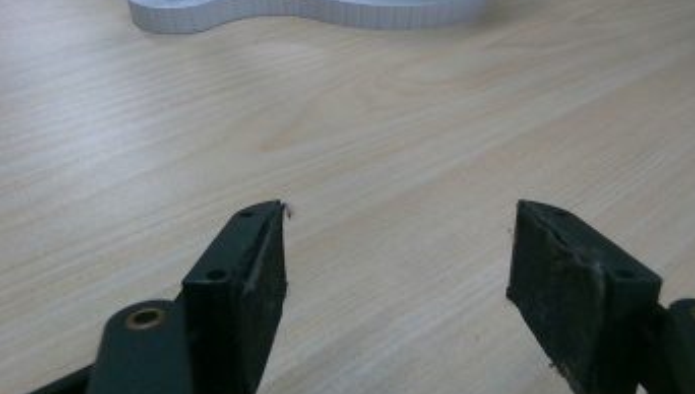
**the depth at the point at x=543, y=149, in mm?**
198 millimetres

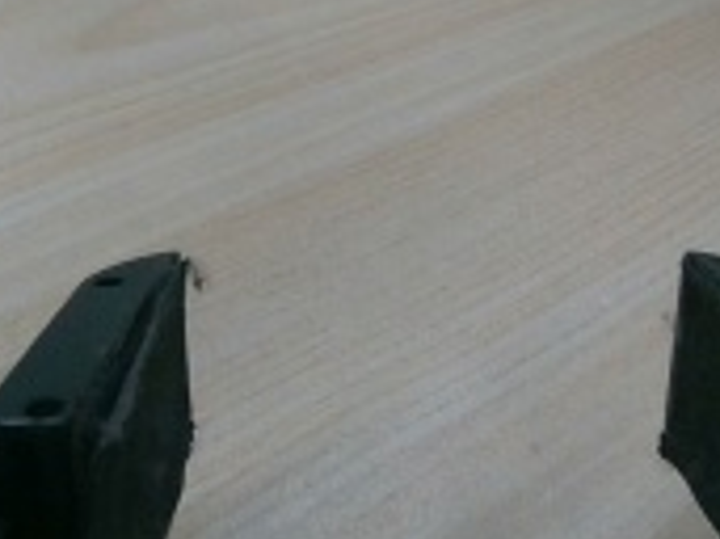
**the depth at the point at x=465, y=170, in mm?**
164 millimetres

